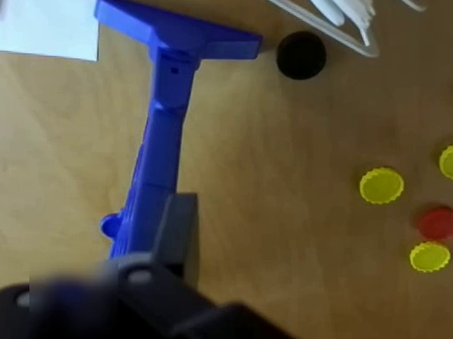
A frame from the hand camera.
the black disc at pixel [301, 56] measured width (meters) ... 0.032
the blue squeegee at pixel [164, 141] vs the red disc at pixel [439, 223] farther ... red disc
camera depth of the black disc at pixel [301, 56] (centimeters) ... 38.5
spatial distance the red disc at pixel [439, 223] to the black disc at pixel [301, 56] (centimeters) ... 19.4
